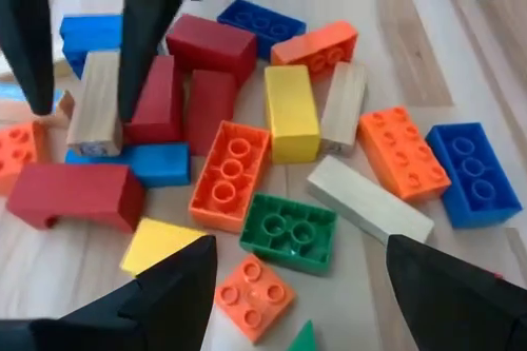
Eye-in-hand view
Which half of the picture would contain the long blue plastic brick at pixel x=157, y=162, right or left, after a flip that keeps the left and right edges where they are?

Left

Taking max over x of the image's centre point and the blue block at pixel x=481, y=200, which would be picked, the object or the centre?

The object

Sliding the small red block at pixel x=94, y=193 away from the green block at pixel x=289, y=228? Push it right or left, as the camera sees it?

Left

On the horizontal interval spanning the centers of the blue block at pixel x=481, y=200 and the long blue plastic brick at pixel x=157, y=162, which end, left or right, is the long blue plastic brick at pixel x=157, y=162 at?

Left

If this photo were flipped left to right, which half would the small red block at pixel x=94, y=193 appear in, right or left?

Right

